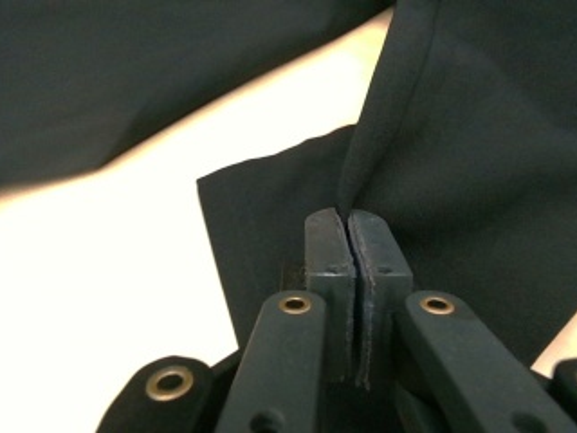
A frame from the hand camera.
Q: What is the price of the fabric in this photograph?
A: The photograph cannot show that.
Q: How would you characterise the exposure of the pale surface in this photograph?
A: The pale surface is overexposed and appears almost pure white in places.
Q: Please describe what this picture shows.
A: The picture shows a dark robotic gripper with its two fingers closed together at a fold of dark fabric, above a bright, pale surface.
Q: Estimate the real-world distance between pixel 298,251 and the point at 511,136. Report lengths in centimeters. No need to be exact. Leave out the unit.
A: 10
